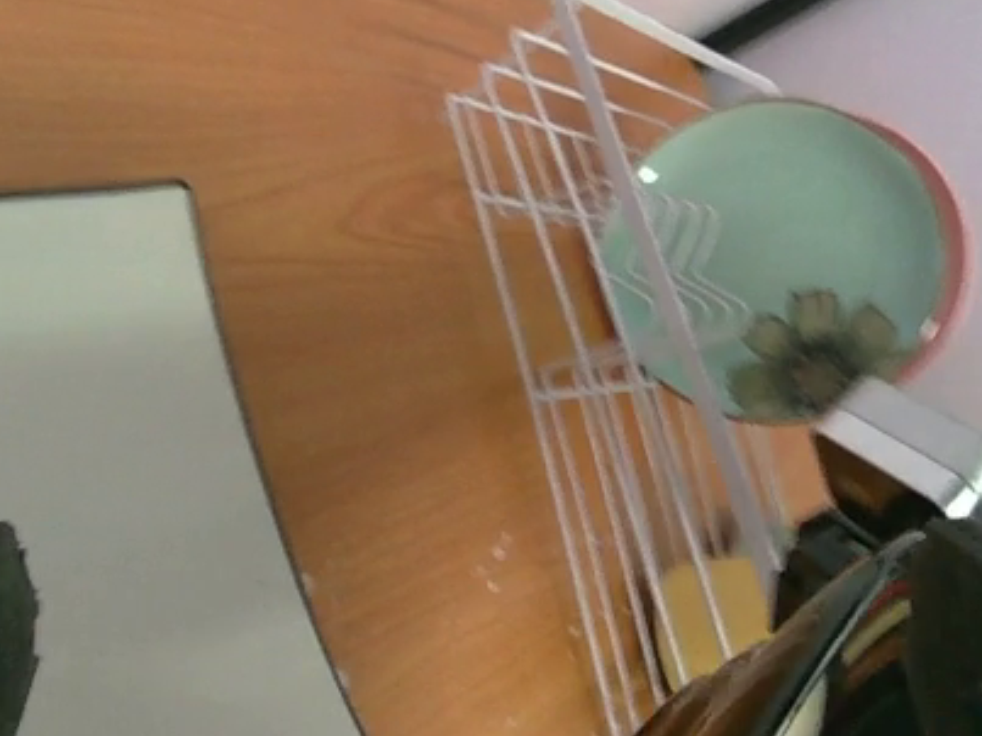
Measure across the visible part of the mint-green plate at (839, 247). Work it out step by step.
Real span: about 14.2 cm
Edge pixels: (714, 283), (951, 199)
Apparent span = sqrt((951 - 714)^2 + (283 - 199)^2) = 251 px
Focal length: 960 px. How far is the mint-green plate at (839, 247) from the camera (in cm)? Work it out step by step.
Distance = focal length * real span / apparent span = 960 * 14.2 / 251 = 54.3 cm
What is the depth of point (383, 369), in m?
0.434
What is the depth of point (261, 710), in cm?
30.8
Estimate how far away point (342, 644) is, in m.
0.354
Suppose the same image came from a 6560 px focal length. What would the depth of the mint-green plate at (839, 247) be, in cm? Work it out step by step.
Distance = focal length * real span / apparent span = 6560 * 14.2 / 251 = 371.1 cm
